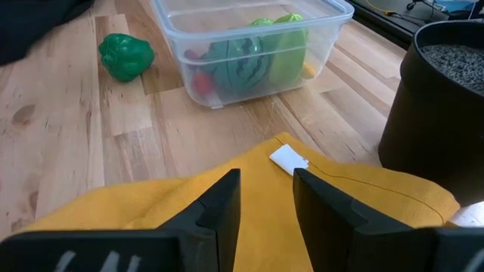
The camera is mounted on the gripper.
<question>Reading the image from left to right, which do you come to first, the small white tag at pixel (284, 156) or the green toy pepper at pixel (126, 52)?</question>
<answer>the green toy pepper</answer>
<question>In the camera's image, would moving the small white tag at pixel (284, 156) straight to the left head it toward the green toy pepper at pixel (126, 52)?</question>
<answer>yes</answer>
